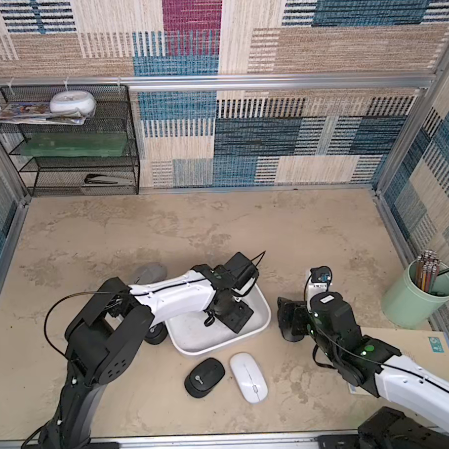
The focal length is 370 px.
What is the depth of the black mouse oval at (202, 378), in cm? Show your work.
Endpoints: (188, 396), (217, 359)
Physical size: about 10.2 cm
Size in pixels = sqrt((217 - 188)^2 + (396 - 359)^2) = 47 px
Distance = focal length * physical size / size in pixels = 370 * 10.2 / 47 = 80.3 cm
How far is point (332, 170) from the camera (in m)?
1.228
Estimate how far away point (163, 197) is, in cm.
123.0
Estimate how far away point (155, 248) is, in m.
1.086
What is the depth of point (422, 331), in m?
0.918
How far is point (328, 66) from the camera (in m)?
0.951
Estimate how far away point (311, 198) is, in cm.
121.0
